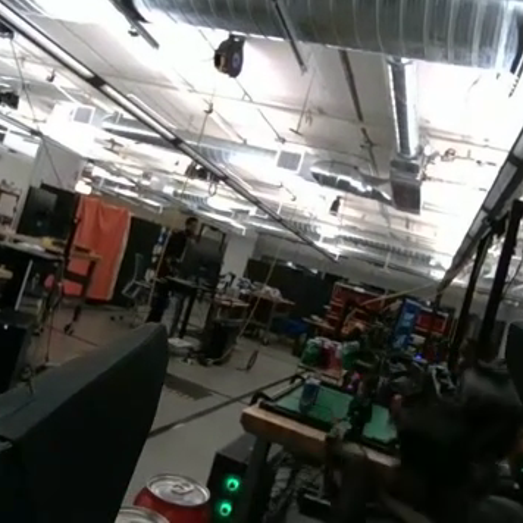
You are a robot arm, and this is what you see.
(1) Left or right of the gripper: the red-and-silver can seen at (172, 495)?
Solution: Left
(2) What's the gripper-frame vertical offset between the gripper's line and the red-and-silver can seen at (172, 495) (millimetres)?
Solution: 254 millimetres down
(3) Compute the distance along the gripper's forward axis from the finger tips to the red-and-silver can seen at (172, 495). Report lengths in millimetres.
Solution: 200 millimetres
